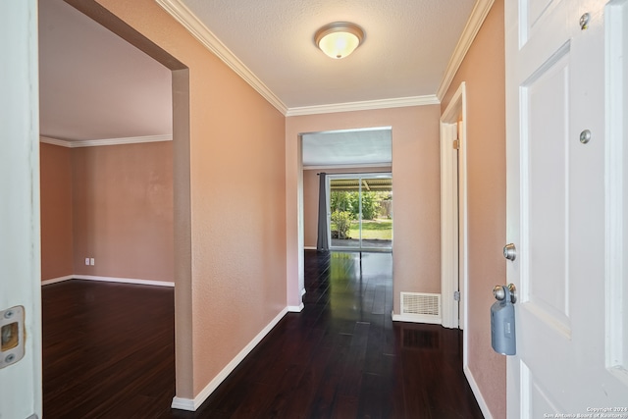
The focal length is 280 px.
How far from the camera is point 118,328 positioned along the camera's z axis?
2857 millimetres

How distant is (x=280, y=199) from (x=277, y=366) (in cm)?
166

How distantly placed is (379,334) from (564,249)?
2.30 metres

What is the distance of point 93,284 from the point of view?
4469mm

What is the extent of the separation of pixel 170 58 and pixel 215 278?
1.38 meters

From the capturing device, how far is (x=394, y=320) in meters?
2.95

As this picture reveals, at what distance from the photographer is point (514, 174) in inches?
34.4

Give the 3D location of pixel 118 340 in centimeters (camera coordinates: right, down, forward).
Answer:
(-183, 123, 258)

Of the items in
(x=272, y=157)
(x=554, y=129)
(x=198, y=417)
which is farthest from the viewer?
(x=272, y=157)

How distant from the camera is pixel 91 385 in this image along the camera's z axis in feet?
6.35

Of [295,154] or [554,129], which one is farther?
[295,154]

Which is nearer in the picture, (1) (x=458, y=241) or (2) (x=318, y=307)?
(1) (x=458, y=241)

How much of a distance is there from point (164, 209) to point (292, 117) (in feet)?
8.43

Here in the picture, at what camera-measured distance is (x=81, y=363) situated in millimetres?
2205

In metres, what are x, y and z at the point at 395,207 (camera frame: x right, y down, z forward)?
(0.88, -0.02, 2.97)

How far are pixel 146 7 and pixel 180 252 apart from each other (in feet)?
4.28

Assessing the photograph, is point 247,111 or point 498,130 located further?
point 247,111

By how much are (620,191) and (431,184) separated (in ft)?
8.13

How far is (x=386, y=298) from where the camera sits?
11.9ft

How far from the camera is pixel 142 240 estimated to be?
4406 mm

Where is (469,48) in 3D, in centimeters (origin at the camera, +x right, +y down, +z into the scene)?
(100, -104, 178)

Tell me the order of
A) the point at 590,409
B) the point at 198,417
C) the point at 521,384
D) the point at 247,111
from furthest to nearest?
the point at 247,111 > the point at 198,417 > the point at 521,384 > the point at 590,409

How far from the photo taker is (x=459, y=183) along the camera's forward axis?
2.62m
